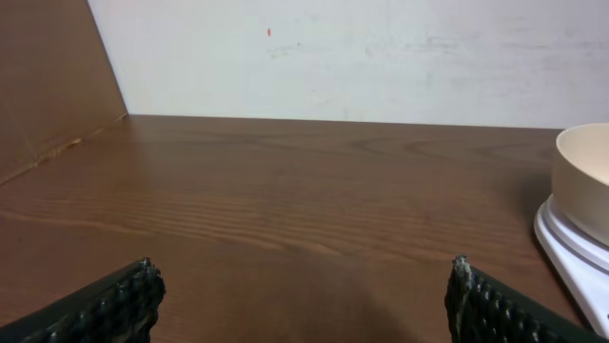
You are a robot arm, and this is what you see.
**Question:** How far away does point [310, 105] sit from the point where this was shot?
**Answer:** roughly 23.5 inches

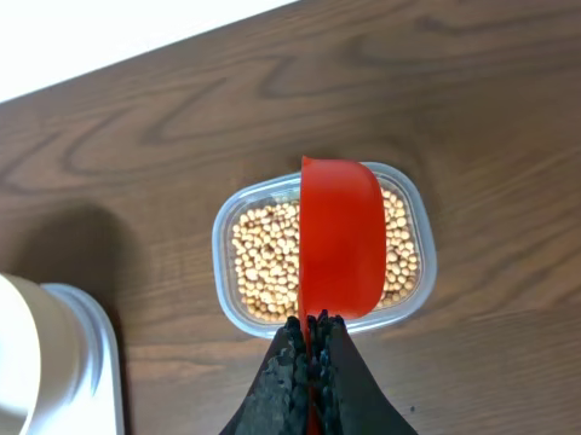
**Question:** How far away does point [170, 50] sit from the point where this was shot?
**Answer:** roughly 17.3 inches

